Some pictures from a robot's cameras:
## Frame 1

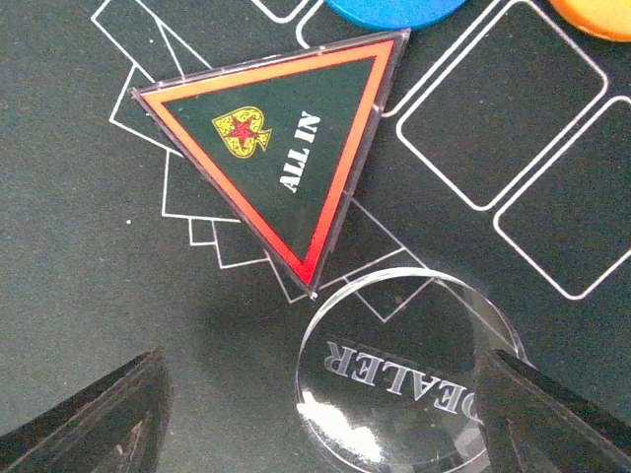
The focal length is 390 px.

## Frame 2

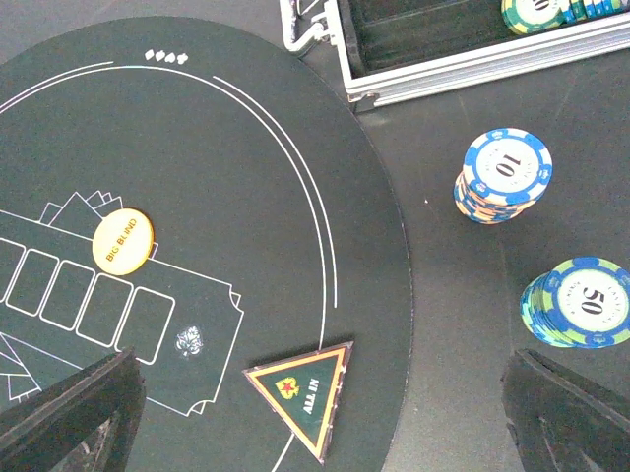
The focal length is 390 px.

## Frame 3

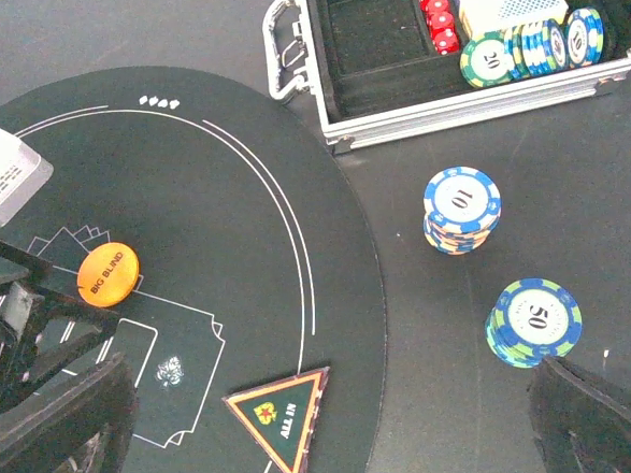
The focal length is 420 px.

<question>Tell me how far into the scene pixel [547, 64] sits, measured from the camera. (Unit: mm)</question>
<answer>275</answer>
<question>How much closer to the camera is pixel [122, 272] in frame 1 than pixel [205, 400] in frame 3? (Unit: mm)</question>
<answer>159</answer>
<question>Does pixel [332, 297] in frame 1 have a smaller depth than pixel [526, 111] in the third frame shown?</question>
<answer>yep</answer>
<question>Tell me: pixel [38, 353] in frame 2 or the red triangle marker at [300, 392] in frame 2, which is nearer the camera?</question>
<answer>red triangle marker at [300, 392] in frame 2</answer>
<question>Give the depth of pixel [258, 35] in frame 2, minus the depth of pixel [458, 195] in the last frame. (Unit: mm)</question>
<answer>69</answer>
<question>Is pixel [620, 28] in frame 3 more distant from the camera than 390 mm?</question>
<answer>nope</answer>
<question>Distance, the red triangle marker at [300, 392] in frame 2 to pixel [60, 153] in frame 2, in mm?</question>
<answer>272</answer>
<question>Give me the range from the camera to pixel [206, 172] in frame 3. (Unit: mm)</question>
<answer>330</answer>
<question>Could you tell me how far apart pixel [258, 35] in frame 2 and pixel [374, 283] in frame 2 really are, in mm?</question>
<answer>214</answer>
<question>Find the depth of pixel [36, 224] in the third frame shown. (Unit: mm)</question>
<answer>346</answer>
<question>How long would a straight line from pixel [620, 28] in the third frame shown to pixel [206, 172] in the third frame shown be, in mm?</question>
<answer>300</answer>
